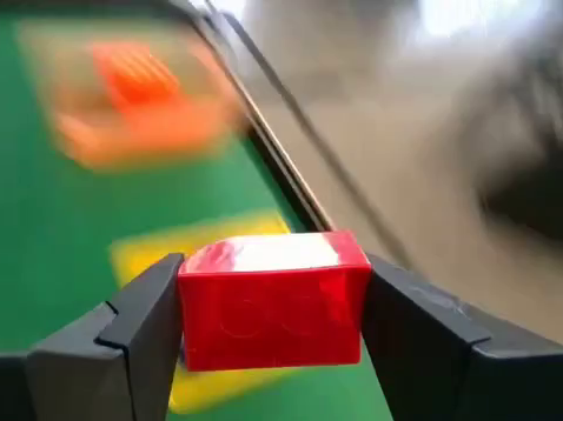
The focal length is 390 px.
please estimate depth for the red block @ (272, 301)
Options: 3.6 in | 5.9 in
3.6 in

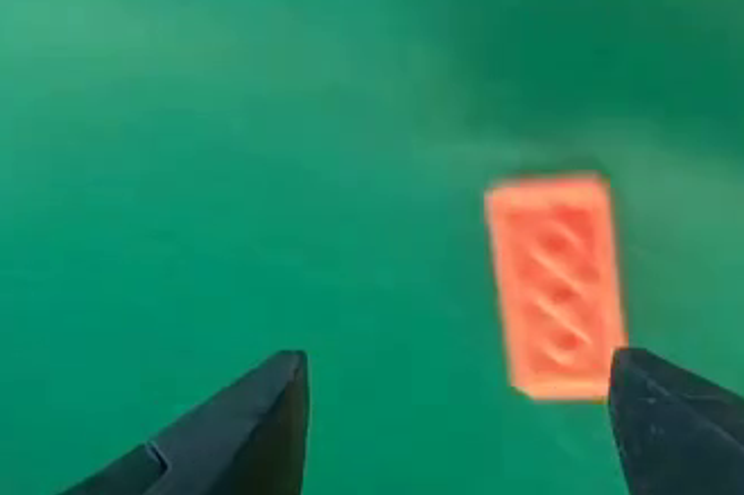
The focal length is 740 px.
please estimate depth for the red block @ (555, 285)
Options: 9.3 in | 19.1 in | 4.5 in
9.3 in

